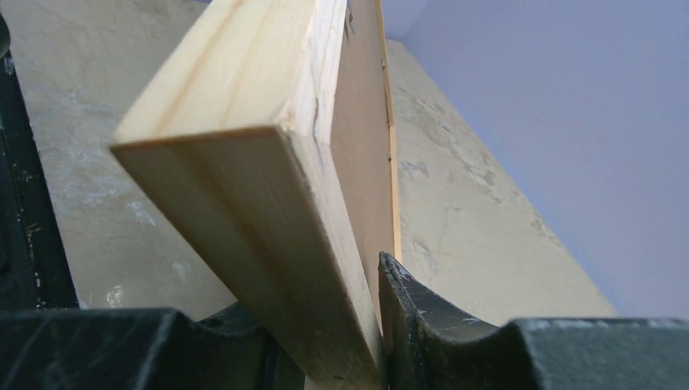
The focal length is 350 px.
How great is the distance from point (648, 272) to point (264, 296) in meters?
0.734

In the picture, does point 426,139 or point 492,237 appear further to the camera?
point 426,139

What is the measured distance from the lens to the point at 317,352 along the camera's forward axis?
8.7cm

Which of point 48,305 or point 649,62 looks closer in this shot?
point 48,305

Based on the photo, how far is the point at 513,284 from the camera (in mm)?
505

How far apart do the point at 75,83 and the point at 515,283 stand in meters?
0.583

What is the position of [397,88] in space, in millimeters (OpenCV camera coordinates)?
(90, -213, 678)

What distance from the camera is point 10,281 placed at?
232mm

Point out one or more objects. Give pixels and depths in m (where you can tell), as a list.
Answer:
- thick rail [244, 171]: 0.046 m
- backing board [361, 146]

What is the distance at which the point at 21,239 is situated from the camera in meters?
0.248

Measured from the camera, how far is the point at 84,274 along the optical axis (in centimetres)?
25.2

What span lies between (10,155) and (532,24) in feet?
2.527

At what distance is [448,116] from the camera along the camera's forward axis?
0.725 m

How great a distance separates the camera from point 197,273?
0.292m

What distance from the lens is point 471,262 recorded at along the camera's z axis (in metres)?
0.486

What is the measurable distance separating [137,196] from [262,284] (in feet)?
0.961

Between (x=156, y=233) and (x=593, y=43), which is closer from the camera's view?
(x=156, y=233)

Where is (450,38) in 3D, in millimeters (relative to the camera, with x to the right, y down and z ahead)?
(218, -354, 770)
